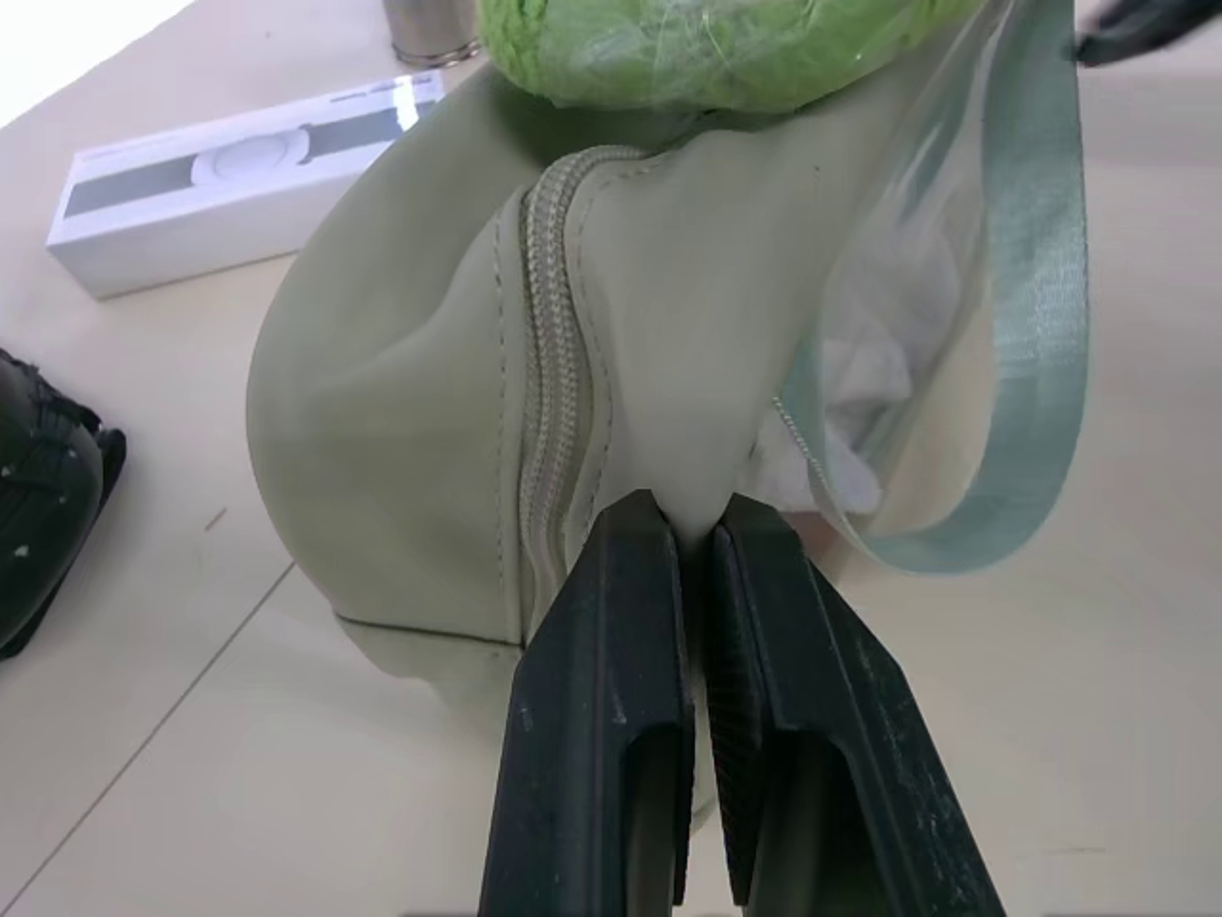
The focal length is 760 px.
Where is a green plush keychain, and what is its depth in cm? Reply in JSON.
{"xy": [745, 56], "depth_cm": 9.6}
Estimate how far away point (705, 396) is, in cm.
8.7
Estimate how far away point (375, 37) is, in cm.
47.1
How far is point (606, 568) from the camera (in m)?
0.073
